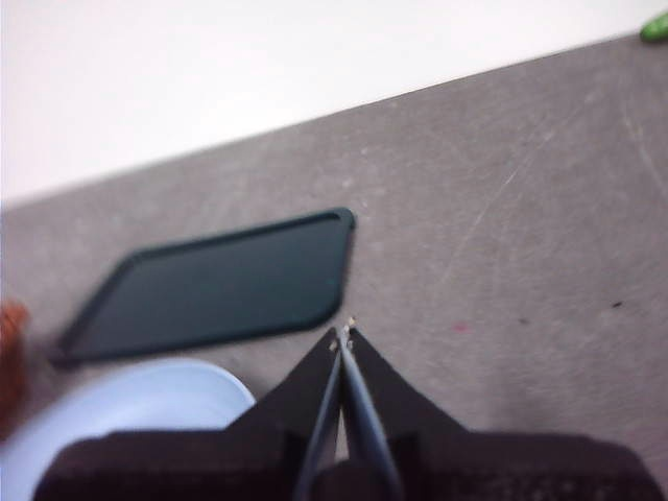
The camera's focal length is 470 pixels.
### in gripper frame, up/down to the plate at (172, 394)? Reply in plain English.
To line the gripper up with the plate at (172, 394) in its own frame, it must move 13.8cm down.

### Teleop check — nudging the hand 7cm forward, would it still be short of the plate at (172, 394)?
yep

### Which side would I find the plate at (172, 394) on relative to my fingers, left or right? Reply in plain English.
Aligning the TCP with the plate at (172, 394) requires a shift to the left.

